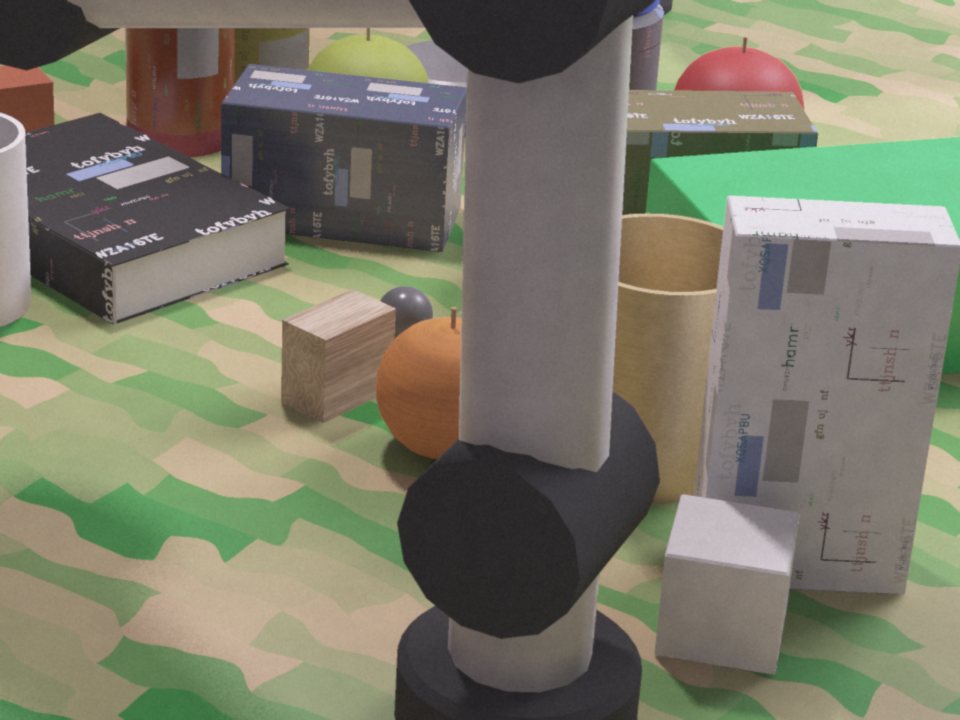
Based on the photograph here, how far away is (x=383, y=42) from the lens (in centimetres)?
140.7

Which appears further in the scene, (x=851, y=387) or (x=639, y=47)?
(x=639, y=47)

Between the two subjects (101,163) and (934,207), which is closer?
(934,207)

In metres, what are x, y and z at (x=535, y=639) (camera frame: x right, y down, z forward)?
(0.021, 0.105, 0.878)

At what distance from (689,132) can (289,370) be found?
29.0 centimetres

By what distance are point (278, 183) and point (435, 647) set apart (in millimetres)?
463

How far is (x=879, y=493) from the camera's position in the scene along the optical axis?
100.4 centimetres

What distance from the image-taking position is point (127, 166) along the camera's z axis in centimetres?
131.4

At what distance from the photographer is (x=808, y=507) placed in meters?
1.007

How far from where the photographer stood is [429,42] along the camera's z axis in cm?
151.8

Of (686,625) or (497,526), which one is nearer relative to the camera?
(497,526)

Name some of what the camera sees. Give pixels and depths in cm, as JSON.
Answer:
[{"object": "cube", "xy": [726, 584], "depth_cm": 95.3}, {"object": "block", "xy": [334, 354], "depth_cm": 112.4}]

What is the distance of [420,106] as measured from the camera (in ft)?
4.284

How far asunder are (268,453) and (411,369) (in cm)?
8.5

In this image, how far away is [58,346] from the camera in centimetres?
119.1

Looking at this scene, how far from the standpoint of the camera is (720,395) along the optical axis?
982mm

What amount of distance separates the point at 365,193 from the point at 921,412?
0.423 metres

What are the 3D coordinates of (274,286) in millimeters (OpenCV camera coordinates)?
(-111, -40, 1266)
